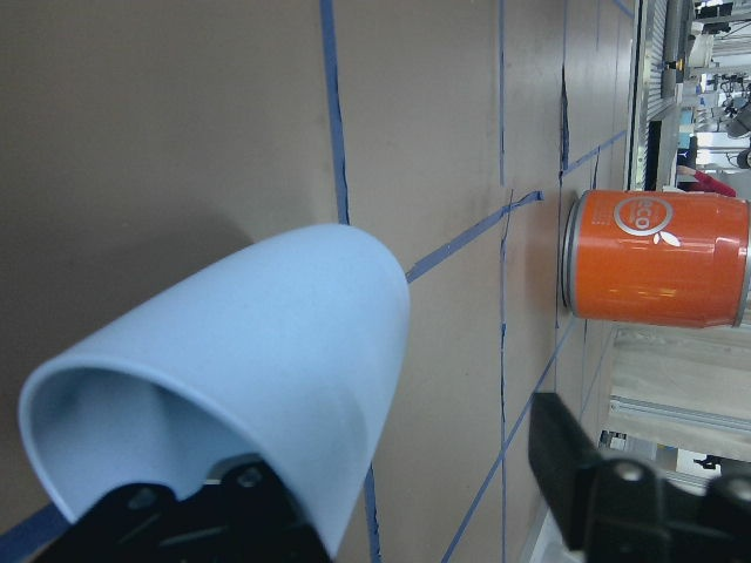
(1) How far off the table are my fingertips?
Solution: The drop is 81 mm.
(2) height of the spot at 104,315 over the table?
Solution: Its height is 0 mm.
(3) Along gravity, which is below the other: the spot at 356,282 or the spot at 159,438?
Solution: The spot at 159,438 is lower.
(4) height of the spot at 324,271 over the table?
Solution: Its height is 52 mm.
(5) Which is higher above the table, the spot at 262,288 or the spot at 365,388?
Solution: The spot at 365,388 is higher.
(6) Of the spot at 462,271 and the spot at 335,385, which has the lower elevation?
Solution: The spot at 462,271 is lower.
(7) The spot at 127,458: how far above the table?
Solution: Its height is 17 mm.
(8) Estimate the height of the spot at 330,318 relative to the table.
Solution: It's 62 mm up.
